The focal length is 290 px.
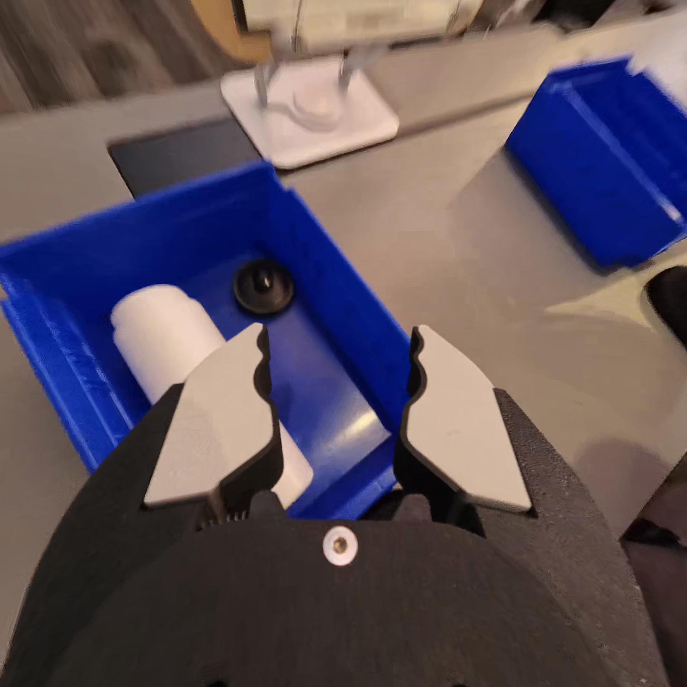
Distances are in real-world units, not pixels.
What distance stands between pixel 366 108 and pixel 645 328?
1.758 ft

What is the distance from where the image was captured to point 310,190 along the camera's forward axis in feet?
1.243

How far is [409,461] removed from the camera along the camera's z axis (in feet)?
0.233

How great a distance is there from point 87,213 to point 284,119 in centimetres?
27.5

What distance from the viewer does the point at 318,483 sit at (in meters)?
0.276

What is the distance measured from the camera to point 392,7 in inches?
11.05

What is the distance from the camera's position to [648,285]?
45.8 cm

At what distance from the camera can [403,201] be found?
1.334 ft

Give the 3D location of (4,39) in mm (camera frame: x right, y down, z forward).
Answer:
(-1398, -1254, 1190)

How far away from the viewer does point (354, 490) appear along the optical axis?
245 millimetres

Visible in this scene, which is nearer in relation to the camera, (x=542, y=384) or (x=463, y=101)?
(x=542, y=384)

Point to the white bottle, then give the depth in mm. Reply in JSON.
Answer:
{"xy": [164, 334], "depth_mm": 206}

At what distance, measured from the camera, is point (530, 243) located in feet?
1.419

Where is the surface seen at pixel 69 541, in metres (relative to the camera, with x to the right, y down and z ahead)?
(-0.050, 0.036, 0.052)

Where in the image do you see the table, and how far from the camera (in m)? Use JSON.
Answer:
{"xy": [464, 260], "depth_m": 0.398}

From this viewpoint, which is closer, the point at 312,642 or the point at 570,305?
the point at 312,642

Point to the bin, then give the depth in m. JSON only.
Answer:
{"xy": [327, 282], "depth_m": 0.275}

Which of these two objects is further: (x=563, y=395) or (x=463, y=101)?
(x=463, y=101)

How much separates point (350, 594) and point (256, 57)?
36.4 cm

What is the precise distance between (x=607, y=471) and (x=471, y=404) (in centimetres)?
41.0
